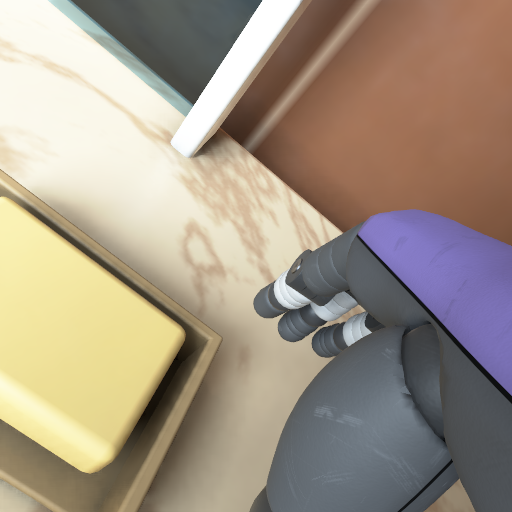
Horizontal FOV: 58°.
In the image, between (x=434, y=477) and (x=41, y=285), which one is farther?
(x=41, y=285)

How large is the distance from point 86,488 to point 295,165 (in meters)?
0.353

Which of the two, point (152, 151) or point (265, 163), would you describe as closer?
point (152, 151)

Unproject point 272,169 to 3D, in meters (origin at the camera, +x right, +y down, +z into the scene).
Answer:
(0.017, -0.090, 0.478)

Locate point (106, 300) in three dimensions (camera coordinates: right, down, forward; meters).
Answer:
(-0.064, 0.019, 0.197)

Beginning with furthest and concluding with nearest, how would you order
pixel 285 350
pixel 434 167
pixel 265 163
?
pixel 265 163 > pixel 434 167 > pixel 285 350

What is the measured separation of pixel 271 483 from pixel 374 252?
5.7cm

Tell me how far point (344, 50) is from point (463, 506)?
365 millimetres

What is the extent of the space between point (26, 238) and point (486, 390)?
0.182 meters

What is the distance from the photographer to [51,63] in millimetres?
327

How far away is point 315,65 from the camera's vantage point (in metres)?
0.405

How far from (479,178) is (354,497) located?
404 millimetres

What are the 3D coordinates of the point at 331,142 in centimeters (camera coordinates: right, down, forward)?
(7.3, -10.9, 44.2)

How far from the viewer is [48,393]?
16.3 centimetres

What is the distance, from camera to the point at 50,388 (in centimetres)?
16.4

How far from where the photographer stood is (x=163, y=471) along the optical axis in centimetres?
21.6

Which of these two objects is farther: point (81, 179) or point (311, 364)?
point (311, 364)

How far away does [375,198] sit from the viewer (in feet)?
1.516

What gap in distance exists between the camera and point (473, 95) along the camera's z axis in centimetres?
38.2

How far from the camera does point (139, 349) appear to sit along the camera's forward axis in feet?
0.634

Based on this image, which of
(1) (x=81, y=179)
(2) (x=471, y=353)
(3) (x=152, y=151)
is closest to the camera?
(2) (x=471, y=353)

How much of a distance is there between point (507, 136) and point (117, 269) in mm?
347

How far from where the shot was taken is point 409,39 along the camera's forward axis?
1.220ft
